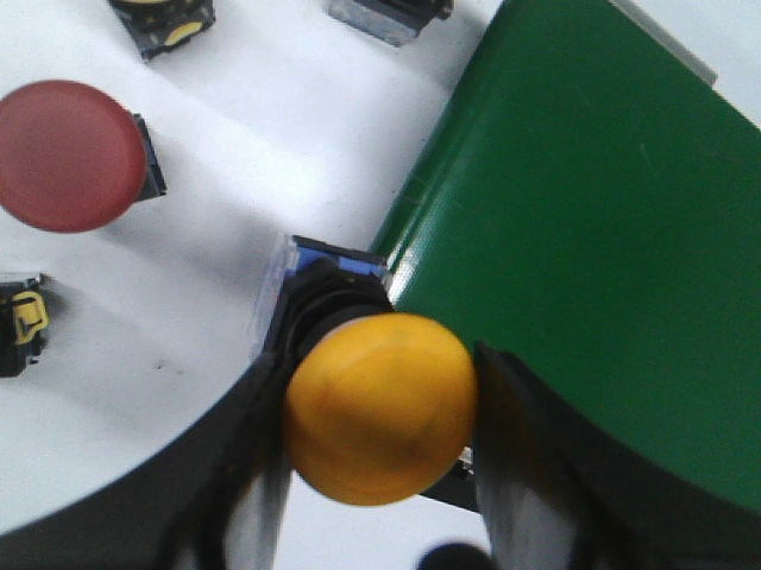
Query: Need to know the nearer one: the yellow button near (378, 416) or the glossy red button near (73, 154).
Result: the yellow button
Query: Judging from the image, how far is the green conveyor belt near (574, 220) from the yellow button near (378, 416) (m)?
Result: approximately 0.121 m
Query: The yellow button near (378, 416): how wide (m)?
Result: approximately 0.037 m
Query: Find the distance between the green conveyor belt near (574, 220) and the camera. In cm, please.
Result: approximately 19.9 cm
